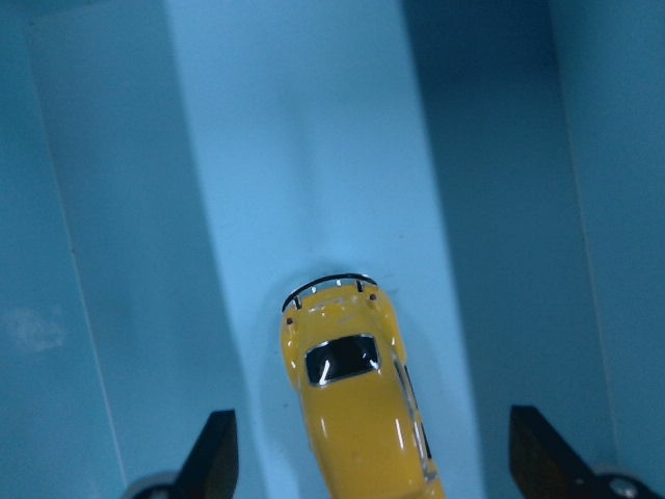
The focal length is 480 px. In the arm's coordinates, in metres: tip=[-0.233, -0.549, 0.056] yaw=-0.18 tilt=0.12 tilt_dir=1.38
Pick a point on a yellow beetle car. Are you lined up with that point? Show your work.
Yellow beetle car: pixel (343, 347)
Going straight down, the gripper lands at: (368, 415)
Offset right in the image ≈ -0.008 m
Offset up in the image ≈ 0.023 m
Image right, in the arm's axes = (cos(yaw), sin(yaw)) = (cos(-0.18), sin(-0.18)) = (0.984, -0.179)
Image up, in the arm's axes = (-sin(yaw), cos(yaw)) = (0.179, 0.984)
Move = offset right * image right + offset up * image up = -0.008 * (0.984, -0.179) + 0.023 * (0.179, 0.984) = (-0.004, 0.024) m
New position = tip + move = (-0.233, -0.549) + (-0.004, 0.024) = (-0.237, -0.525) m
Length of the move = sqrt((-0.004)^2 + 0.024^2) = 0.024 m
Lined up (within 0.02 m)? 0.024 >= 0.02, so no
